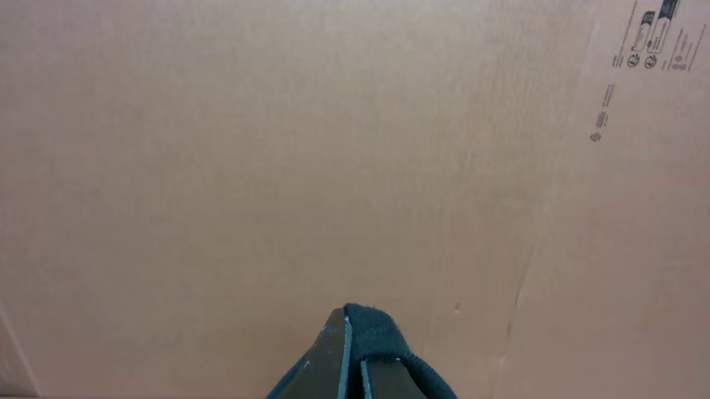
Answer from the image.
the surface at 427,196 distance from lens: 505 mm
range the surface at 427,196 to the surface at 310,146: 176 mm
camera range to the surface at 627,206: 534 mm
